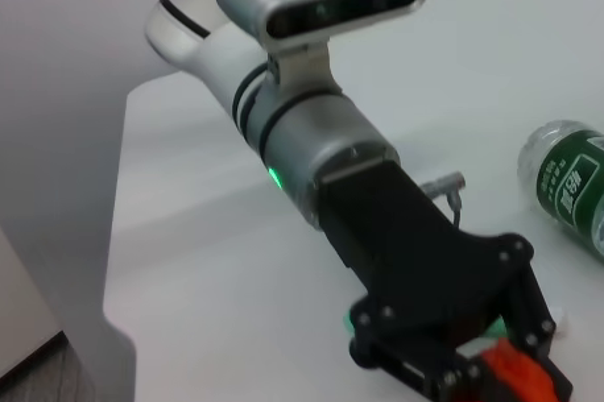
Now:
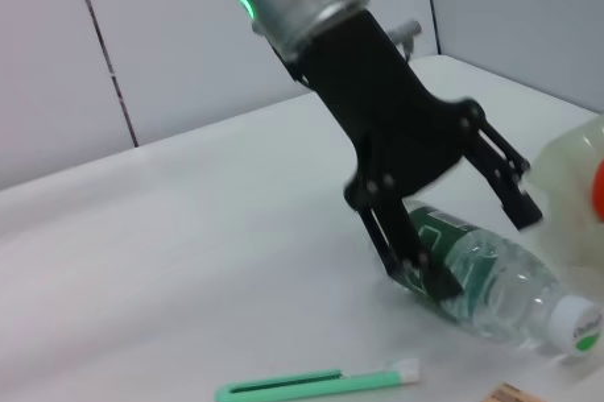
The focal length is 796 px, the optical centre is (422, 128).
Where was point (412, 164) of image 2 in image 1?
moved
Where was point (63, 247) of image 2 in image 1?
[226, 141]
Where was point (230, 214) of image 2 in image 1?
[384, 117]
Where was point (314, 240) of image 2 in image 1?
[466, 153]
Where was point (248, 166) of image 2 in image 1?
[408, 65]
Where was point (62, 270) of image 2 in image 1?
[222, 166]
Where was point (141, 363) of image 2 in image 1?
[282, 273]
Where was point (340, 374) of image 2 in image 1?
hidden
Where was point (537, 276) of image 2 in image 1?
out of view
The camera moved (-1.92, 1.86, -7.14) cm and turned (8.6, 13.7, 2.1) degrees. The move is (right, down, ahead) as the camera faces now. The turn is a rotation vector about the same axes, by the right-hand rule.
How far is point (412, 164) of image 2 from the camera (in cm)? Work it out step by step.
In image 1: it moved, so can't triangulate
Depth ≈ 40.9 cm
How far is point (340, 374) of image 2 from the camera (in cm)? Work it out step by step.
In image 1: hidden, so can't triangulate
Depth ≈ 48.7 cm
